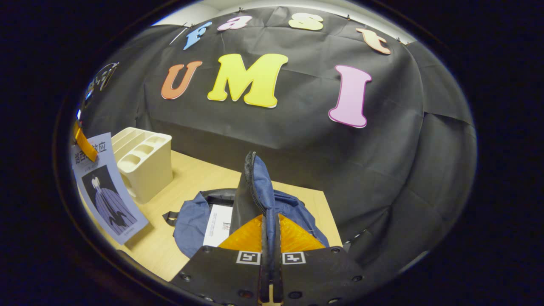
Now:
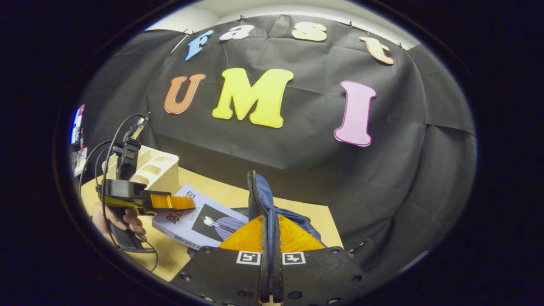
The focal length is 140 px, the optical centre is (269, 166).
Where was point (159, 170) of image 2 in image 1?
[151, 149]
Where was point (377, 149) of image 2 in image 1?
[373, 133]
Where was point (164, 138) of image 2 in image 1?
[159, 123]
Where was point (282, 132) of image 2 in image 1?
[276, 112]
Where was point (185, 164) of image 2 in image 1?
[179, 147]
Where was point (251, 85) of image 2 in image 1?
[246, 68]
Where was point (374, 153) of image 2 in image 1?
[370, 137]
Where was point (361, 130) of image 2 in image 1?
[357, 112]
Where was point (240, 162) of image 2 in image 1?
[233, 144]
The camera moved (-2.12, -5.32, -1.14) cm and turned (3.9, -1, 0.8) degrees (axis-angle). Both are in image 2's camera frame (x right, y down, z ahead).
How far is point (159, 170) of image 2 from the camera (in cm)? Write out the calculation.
In image 1: (151, 149)
Lens distortion: too large to triangulate
Depth ≈ 36.5 cm
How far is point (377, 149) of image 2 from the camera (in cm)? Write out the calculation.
In image 1: (373, 133)
Lens distortion: too large to triangulate
Depth ≈ 47.4 cm
